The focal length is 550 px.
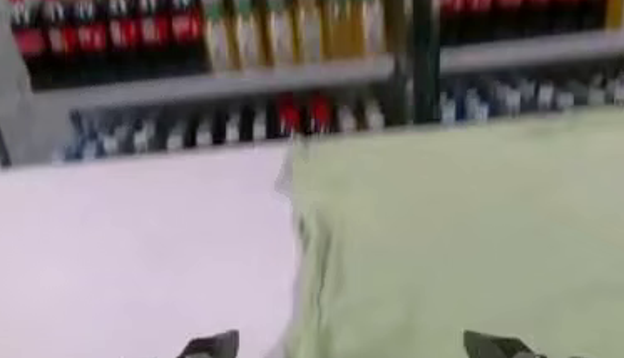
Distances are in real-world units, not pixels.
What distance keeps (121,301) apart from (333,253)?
0.158 metres

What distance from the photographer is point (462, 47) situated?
129.2 centimetres

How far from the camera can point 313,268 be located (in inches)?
15.84

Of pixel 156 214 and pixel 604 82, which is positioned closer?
pixel 156 214

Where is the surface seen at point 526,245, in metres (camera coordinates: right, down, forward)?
(0.159, 0.049, 0.405)

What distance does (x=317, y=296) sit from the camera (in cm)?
37.1

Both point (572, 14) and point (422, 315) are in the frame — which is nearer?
point (422, 315)

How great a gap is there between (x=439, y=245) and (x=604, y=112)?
1.113 feet

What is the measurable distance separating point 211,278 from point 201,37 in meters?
0.993

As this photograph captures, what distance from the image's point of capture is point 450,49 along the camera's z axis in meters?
1.289

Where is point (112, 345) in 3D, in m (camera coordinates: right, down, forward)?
(-0.127, 0.106, 0.346)

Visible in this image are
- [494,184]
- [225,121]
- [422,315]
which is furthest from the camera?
[225,121]

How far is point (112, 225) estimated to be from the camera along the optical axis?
1.630 ft

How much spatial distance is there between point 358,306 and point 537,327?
110 mm

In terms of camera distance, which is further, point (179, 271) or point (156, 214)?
point (156, 214)

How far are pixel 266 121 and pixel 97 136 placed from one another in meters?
0.445

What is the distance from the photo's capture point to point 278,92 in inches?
59.95

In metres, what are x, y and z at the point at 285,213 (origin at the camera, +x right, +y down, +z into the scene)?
(-0.024, 0.031, 0.487)

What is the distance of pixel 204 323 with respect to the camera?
358mm

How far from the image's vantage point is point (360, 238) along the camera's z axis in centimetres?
43.7

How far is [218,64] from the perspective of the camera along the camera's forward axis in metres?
1.306

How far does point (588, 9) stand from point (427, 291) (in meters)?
1.220

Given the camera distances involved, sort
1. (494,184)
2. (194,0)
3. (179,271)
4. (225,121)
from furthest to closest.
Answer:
1. (225,121)
2. (194,0)
3. (494,184)
4. (179,271)
